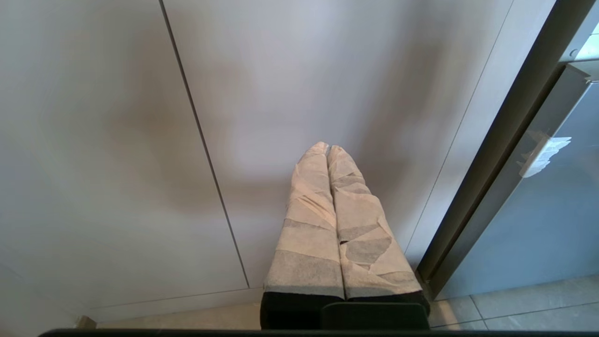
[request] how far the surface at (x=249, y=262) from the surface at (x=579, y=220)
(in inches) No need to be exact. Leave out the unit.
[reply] 31
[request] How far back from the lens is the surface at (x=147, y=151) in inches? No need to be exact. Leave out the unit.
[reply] 19
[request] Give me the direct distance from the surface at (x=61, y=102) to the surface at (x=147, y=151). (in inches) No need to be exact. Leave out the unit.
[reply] 5
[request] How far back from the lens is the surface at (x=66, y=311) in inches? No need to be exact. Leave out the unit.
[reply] 33
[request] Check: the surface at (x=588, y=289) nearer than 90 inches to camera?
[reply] yes
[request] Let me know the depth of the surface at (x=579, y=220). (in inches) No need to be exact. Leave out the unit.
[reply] 28
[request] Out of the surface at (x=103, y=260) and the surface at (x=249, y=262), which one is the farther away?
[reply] surface at (x=249, y=262)
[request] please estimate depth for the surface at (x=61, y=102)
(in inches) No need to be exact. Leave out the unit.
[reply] 16
